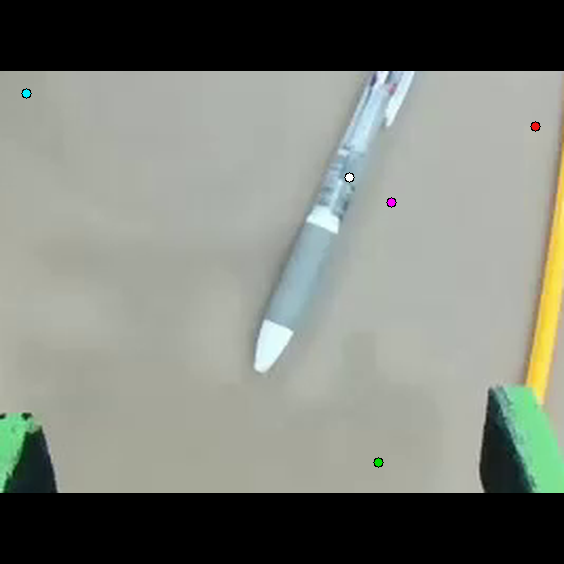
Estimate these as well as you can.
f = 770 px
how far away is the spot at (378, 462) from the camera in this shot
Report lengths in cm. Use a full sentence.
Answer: The spot at (378, 462) lies at roughly 25.4cm from the camera.
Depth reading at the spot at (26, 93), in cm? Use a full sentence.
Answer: The z-distance from the camera to the spot at (26, 93) is 23.9cm.
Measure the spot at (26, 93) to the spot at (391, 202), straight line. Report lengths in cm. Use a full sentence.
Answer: The spot at (391, 202) lies at a distance from the spot at (26, 93) of about 12.9cm.
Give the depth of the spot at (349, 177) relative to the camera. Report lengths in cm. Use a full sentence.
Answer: The spot at (349, 177) sits 25.1cm from the camera.
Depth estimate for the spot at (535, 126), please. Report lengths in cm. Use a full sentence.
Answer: The camera sees the spot at (535, 126) at a depth of 27.0cm.
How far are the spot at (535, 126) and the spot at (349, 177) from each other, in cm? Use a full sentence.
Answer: Taking depth into account, the spot at (535, 126) and the spot at (349, 177) are 7.8cm apart.
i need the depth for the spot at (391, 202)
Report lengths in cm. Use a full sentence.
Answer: By my estimate, the spot at (391, 202) is 25.9cm from the camera.
